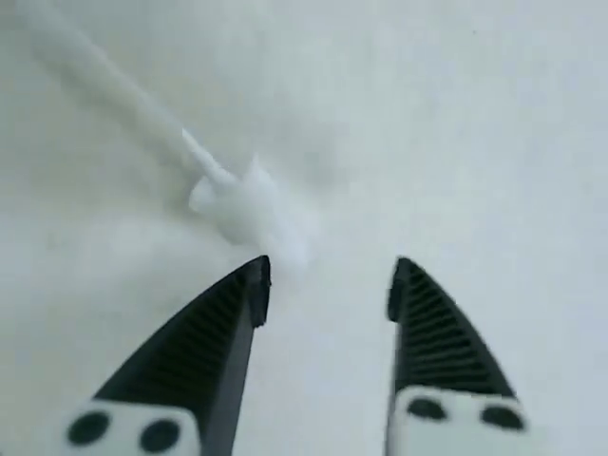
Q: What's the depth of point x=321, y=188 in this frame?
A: Maybe 147 mm.
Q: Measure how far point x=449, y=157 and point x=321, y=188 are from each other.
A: Estimated: 48 mm.
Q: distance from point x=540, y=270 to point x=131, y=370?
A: Looks like 166 mm.
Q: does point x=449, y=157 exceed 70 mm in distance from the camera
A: Yes
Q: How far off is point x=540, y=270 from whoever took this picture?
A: The camera is 185 mm from point x=540, y=270.
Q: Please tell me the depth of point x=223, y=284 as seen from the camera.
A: Roughly 118 mm.
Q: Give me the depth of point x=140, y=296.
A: The depth is 149 mm.
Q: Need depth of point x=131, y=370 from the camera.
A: 89 mm from the camera.
